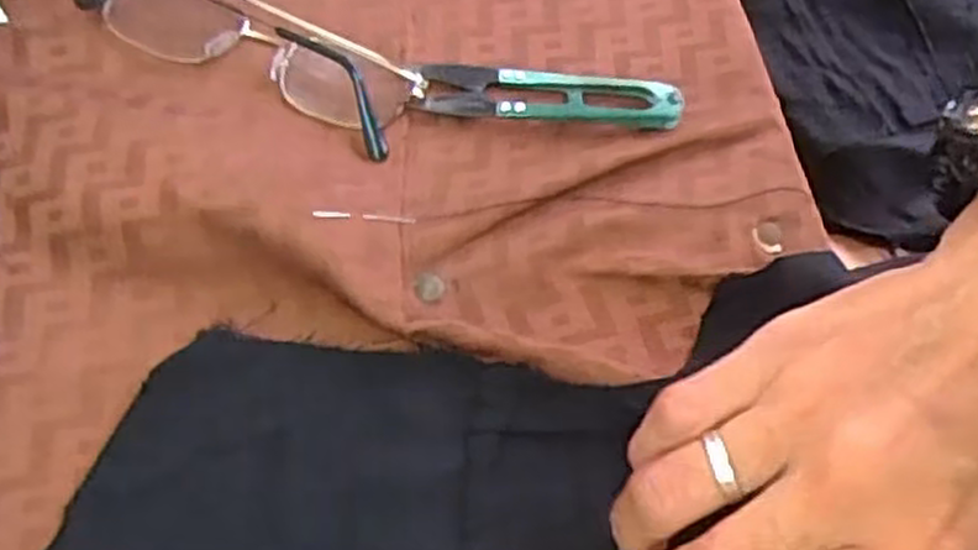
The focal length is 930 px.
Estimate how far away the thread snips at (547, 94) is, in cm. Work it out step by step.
Endpoints: (422, 87), (683, 107)
Real span: about 9.8 cm
Apparent span = sqrt((683 - 422)^2 + (107 - 87)^2) = 262 px
Distance = focal length * real span / apparent span = 930 * 9.8 / 262 = 34.8 cm
